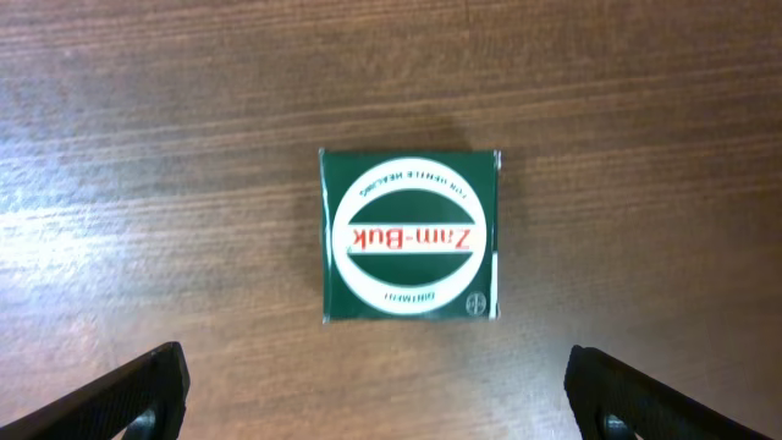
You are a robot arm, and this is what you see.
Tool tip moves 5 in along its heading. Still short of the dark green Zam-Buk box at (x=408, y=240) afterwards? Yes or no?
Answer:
No.
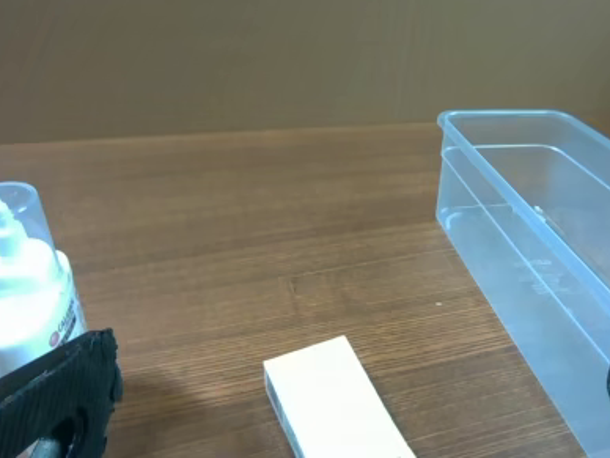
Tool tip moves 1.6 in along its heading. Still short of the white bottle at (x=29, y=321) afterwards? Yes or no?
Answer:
Yes.
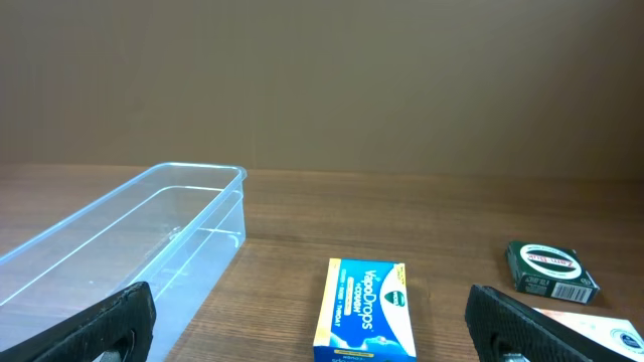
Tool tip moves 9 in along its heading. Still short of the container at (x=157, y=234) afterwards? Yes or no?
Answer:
Yes.
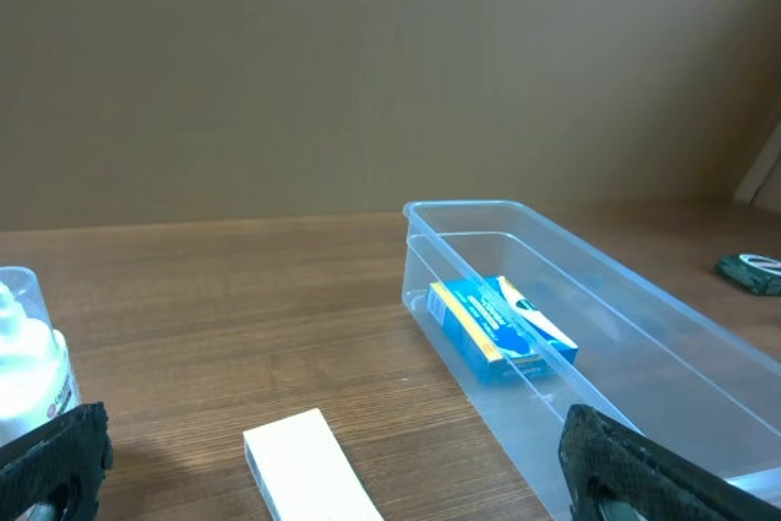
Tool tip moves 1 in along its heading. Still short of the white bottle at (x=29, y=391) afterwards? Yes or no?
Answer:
Yes.
